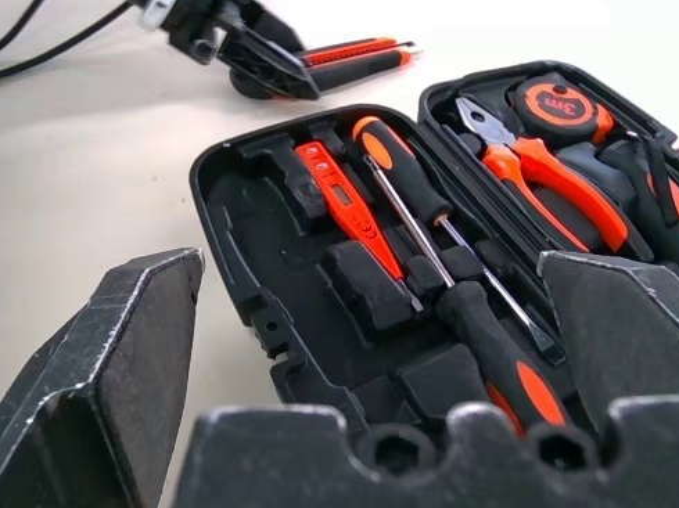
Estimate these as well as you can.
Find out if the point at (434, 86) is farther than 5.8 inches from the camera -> Yes
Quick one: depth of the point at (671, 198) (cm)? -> 29.8 centimetres
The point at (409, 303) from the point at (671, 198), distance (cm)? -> 16.3 centimetres
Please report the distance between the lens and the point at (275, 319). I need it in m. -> 0.240 metres
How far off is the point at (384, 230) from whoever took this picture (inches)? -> 11.1 inches
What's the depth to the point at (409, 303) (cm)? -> 25.6 centimetres
